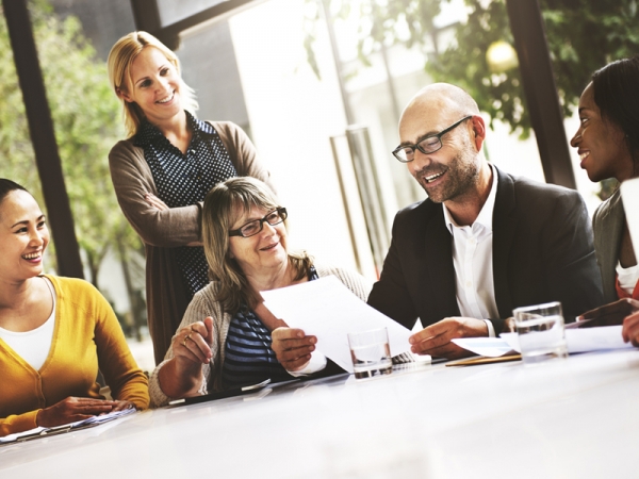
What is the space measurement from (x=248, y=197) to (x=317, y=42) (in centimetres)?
108

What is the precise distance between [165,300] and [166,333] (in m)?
0.16

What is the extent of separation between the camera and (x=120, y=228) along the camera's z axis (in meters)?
3.52

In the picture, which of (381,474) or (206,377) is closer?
(381,474)

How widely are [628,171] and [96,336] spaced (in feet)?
6.98

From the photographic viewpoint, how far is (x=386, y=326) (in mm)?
1781

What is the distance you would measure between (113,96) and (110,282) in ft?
3.04

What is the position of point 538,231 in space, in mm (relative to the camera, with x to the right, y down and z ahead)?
(665, -24, 2146)

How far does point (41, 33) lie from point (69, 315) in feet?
5.18

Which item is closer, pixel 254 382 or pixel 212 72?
pixel 254 382

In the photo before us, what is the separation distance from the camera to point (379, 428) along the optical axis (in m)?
1.02

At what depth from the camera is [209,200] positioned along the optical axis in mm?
2689

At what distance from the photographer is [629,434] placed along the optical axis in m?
0.68

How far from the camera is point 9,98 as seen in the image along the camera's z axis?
3621 millimetres

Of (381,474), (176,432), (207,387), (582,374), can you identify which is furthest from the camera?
(207,387)

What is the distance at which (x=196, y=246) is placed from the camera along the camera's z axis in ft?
10.4

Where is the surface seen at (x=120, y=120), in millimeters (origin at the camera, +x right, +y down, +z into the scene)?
(-950, -568, 3379)

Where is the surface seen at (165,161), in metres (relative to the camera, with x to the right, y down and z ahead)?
(-0.69, -0.35, 3.17)

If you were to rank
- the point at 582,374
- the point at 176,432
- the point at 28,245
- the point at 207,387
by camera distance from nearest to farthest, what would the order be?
the point at 582,374 < the point at 176,432 < the point at 207,387 < the point at 28,245

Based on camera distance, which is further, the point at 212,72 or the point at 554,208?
the point at 212,72

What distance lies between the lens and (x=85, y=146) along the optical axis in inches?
140

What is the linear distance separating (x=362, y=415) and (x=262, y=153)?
234cm

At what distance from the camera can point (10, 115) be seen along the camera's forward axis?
3627mm
